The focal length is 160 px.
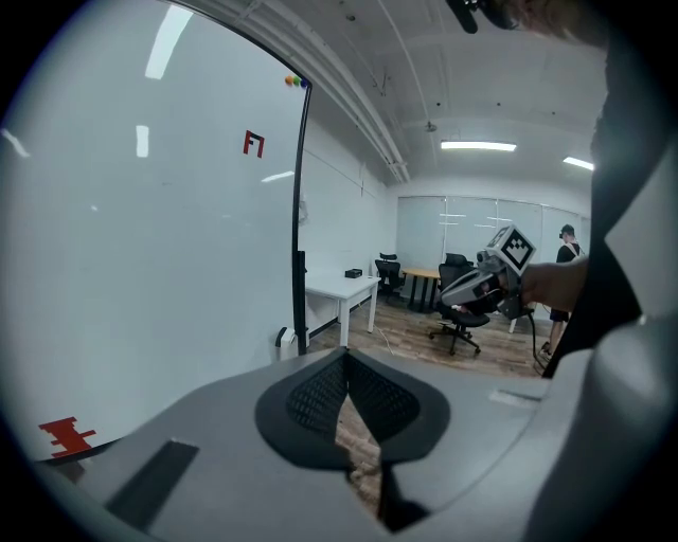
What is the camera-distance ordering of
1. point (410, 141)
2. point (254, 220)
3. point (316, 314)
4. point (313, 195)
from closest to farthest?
1. point (254, 220)
2. point (313, 195)
3. point (316, 314)
4. point (410, 141)

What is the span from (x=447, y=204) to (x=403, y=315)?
2.71 meters

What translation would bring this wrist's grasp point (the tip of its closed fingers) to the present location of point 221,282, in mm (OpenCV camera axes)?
(-245, -30, 168)

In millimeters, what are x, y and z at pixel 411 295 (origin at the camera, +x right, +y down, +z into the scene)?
(1578, 567, 3339)

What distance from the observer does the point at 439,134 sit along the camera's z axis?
2.24 meters

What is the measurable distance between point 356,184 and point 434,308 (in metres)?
2.89

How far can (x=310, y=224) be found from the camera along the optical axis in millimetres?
1745

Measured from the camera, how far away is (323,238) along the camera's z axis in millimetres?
1960

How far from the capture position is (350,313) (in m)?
2.74

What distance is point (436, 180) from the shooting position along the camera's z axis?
313.8 cm

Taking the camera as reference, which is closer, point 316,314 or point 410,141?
point 316,314

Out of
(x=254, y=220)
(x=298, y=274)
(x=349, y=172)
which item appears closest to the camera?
(x=254, y=220)

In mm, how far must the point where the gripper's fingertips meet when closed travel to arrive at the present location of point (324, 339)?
2055

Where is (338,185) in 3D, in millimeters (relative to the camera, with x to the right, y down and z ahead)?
(-24, -1189, 2087)

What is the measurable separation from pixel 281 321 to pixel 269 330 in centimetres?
4.4

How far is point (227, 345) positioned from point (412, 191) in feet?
14.15

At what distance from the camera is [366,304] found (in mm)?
3178

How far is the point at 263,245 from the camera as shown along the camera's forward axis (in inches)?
13.86

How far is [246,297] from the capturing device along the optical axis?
12.91 inches

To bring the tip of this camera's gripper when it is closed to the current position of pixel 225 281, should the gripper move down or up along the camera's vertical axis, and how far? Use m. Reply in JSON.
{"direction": "up", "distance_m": 0.032}

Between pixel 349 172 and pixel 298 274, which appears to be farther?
pixel 349 172

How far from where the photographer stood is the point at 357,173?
98.28 inches

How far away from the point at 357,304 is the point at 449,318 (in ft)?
5.55

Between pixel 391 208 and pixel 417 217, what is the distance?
2.308 feet

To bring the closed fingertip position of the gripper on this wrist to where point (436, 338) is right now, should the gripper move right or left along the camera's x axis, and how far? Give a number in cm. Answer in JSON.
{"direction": "right", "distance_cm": 136.8}

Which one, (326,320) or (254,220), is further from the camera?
(326,320)

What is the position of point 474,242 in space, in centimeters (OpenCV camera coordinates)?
(296.3, -60.8, 291.3)
